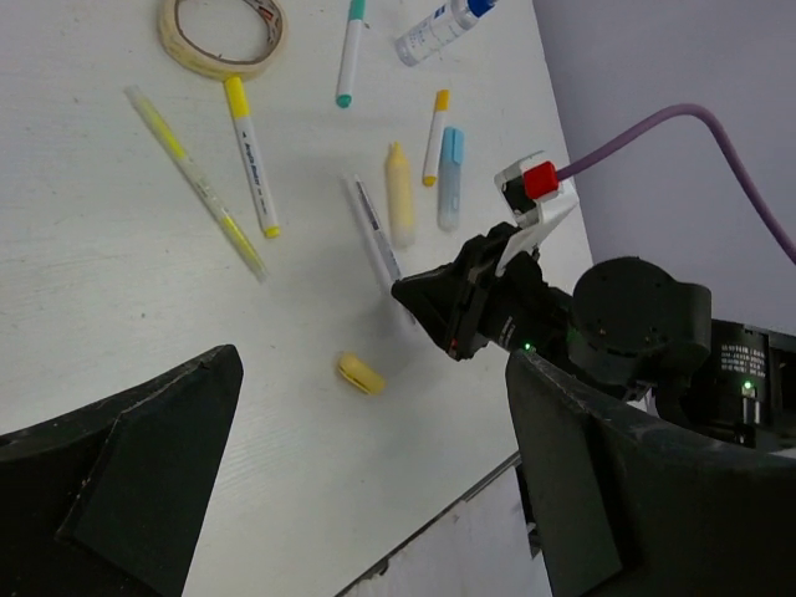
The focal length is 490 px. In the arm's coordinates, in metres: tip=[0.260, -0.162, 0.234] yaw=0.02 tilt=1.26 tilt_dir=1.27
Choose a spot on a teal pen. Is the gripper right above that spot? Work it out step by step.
Teal pen: at (452, 156)
Spot straight below the gripper: (139, 389)
Error right in the image ≈ 0.278 m
Error up in the image ≈ 0.261 m
Image right, in the arm's axes = (cos(yaw), sin(yaw)) = (cos(0.02), sin(0.02)) = (1.000, 0.020)
Image up, in the arm's axes = (-sin(yaw), cos(yaw)) = (-0.020, 1.000)
Move = error right * image right + error up * image up = 0.278 * (1.000, 0.020) + 0.261 * (-0.020, 1.000) = (0.273, 0.267) m
Target = tip + move = (0.260, -0.162) + (0.273, 0.267) = (0.533, 0.105) m
Distance to move = sqrt(0.273^2 + 0.267^2) = 0.382 m
Lined up (within 0.02 m)? 0.382 >= 0.02, so no
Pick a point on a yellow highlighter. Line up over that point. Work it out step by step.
Yellow highlighter: at (139, 100)
Spot straight below the gripper: (139, 389)
Error right in the image ≈ -0.025 m
Error up in the image ≈ 0.190 m
Image right, in the arm's axes = (cos(yaw), sin(yaw)) = (cos(0.02), sin(0.02)) = (1.000, 0.020)
Image up, in the arm's axes = (-sin(yaw), cos(yaw)) = (-0.020, 1.000)
Move = error right * image right + error up * image up = -0.025 * (1.000, 0.020) + 0.190 * (-0.020, 1.000) = (-0.029, 0.190) m
Target = tip + move = (0.260, -0.162) + (-0.029, 0.190) = (0.231, 0.028) m
Distance to move = sqrt((-0.029)^2 + 0.190^2) = 0.192 m
Lined up before the move (within 0.02 m)? 0.192 >= 0.02, so no
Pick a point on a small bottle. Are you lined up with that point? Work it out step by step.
Small bottle: at (457, 21)
Spot straight below the gripper: (139, 389)
Error right in the image ≈ 0.213 m
Error up in the image ≈ 0.352 m
Image right, in the arm's axes = (cos(yaw), sin(yaw)) = (cos(0.02), sin(0.02)) = (1.000, 0.020)
Image up, in the arm's axes = (-sin(yaw), cos(yaw)) = (-0.020, 1.000)
Move = error right * image right + error up * image up = 0.213 * (1.000, 0.020) + 0.352 * (-0.020, 1.000) = (0.206, 0.356) m
Target = tip + move = (0.260, -0.162) + (0.206, 0.356) = (0.466, 0.194) m
Distance to move = sqrt(0.206^2 + 0.356^2) = 0.411 m
Lined up (within 0.02 m)? 0.411 >= 0.02, so no
